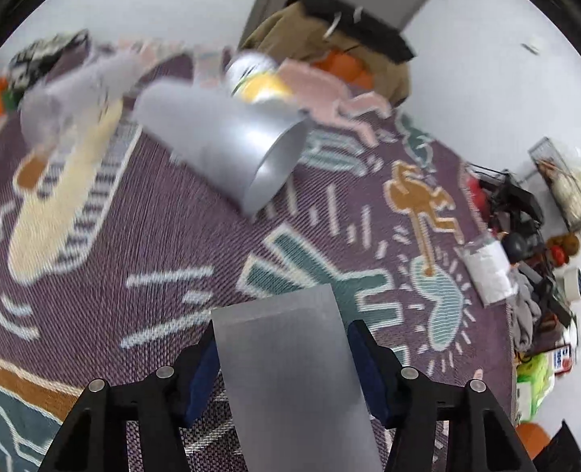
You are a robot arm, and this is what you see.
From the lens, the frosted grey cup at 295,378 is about 3.7 inches away.
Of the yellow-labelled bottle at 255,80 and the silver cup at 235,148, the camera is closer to the silver cup.
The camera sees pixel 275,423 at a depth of 3.3 inches.
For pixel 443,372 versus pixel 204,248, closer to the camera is pixel 204,248.
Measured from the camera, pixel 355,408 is 3.5 inches away.
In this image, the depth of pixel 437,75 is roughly 35.4 inches.
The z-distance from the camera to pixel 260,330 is 4.1 inches.
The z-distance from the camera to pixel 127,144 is 7.6 inches.
